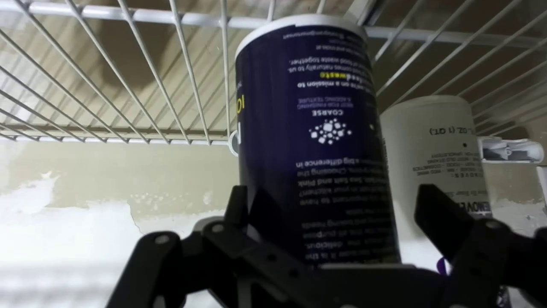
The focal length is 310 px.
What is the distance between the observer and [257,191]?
0.15 metres

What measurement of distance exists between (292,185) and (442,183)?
6.42 inches

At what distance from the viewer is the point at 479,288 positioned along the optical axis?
75 millimetres

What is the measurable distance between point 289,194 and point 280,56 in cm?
6.8

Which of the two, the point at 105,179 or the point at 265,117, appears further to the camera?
the point at 105,179

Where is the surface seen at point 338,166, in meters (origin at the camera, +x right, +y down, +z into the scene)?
(0.028, 0.005, 0.139)

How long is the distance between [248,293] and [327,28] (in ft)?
0.42

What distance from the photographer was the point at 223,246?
0.10 m

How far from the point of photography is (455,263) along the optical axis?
0.283ft

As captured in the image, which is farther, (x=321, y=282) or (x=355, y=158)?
(x=355, y=158)

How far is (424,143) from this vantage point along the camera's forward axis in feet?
0.84

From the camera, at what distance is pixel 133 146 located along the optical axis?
425 millimetres

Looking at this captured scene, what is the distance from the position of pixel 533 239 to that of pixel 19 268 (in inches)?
18.98

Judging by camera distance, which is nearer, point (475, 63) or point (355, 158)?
point (355, 158)

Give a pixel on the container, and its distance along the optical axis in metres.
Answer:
(316, 128), 0.143 metres

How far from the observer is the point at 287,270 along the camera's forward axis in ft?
0.28

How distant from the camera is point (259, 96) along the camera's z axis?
15.6 cm

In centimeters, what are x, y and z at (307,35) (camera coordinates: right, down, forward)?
(1.6, -5.9, 15.4)
